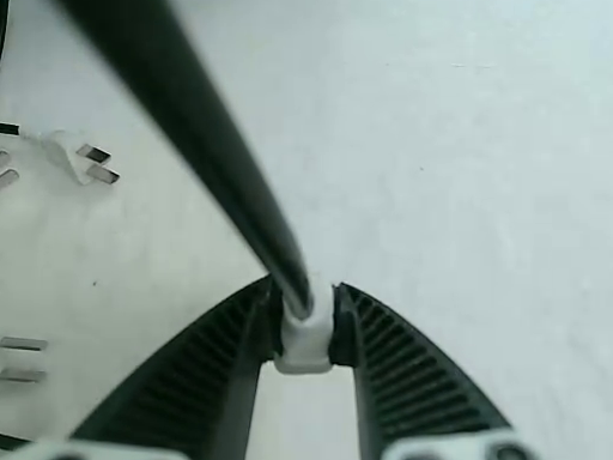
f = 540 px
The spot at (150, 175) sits 24.7 cm from the camera.
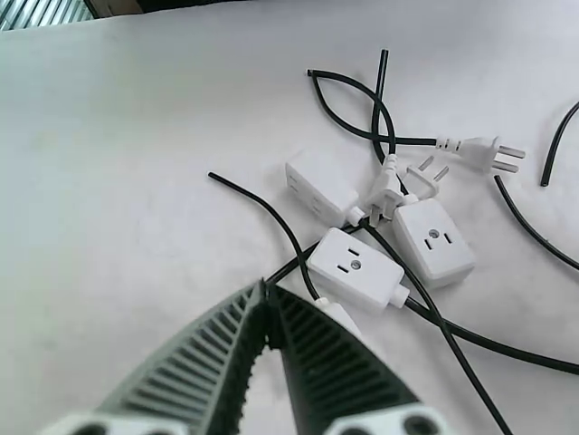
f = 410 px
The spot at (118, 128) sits 27.4 cm from the camera.
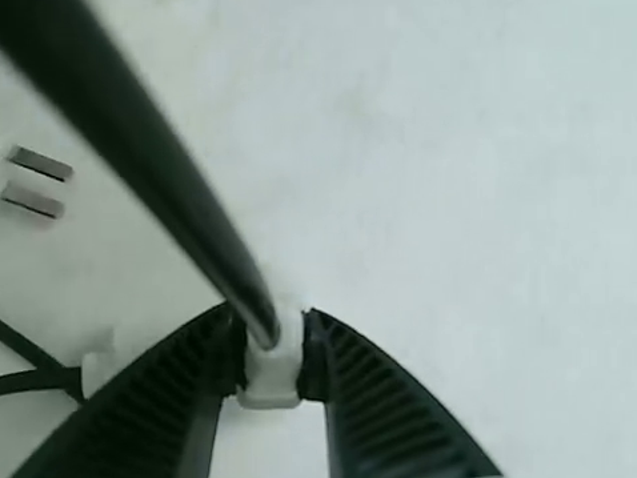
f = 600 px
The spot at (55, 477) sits 8.0 cm from the camera.
